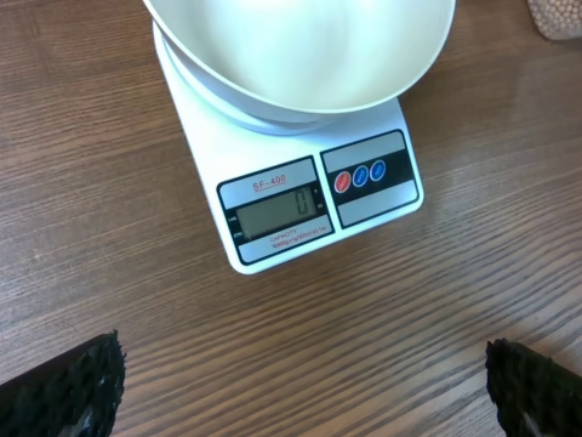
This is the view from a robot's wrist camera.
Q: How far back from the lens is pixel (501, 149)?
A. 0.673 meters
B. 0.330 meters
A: B.
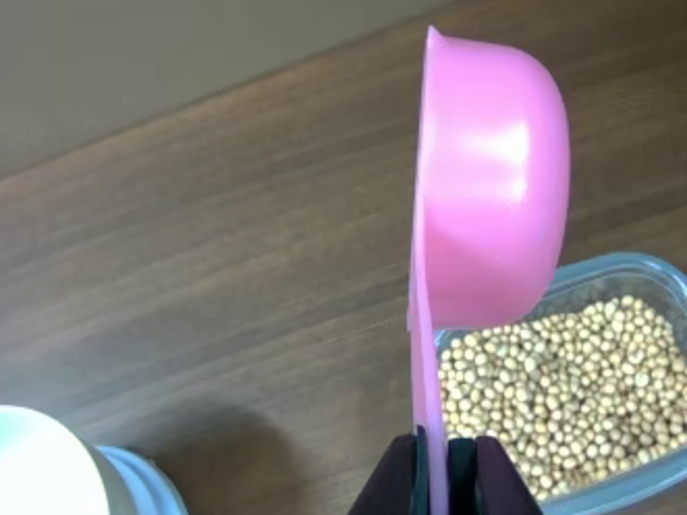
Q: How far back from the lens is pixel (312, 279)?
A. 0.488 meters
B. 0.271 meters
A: A.
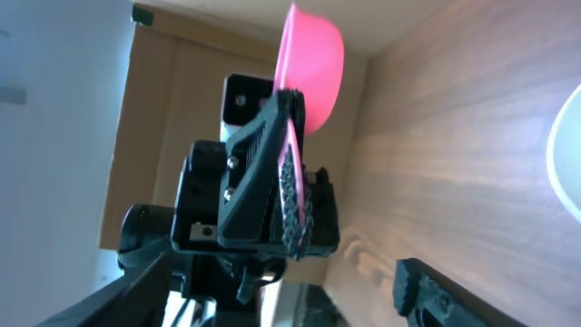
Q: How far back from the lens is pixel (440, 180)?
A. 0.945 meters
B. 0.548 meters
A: B.
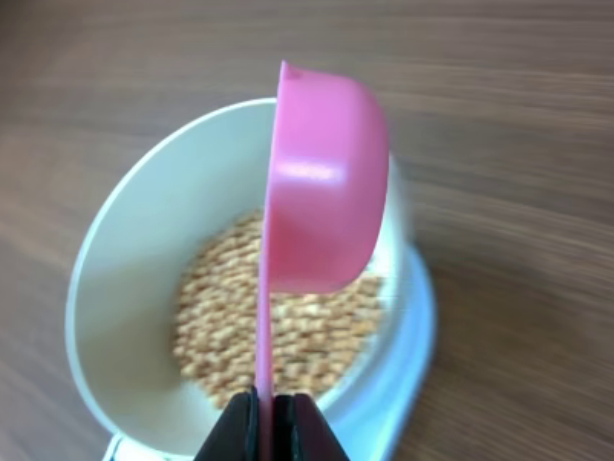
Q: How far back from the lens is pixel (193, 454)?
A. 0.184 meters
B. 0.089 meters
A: A.
